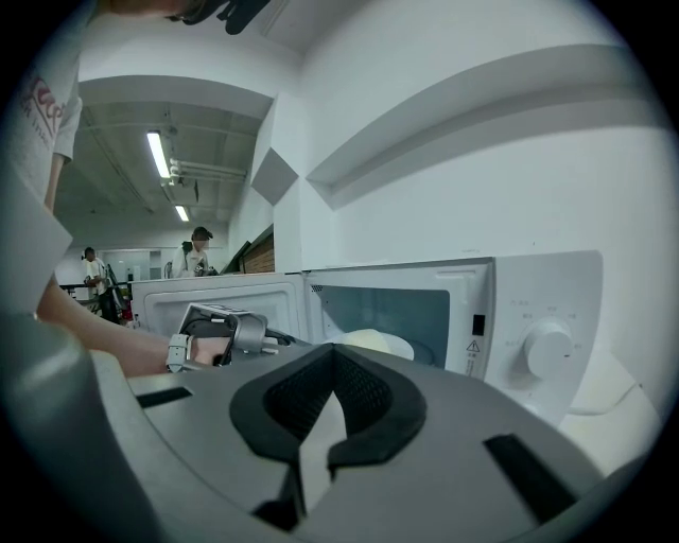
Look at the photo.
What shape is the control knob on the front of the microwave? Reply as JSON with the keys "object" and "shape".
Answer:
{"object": "control knob", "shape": "round"}
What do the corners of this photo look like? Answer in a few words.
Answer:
Dark, rounded off in black
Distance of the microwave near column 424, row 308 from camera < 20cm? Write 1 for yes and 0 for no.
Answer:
0
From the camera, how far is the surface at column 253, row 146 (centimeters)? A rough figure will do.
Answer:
217
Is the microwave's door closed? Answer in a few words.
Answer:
No, it's open.
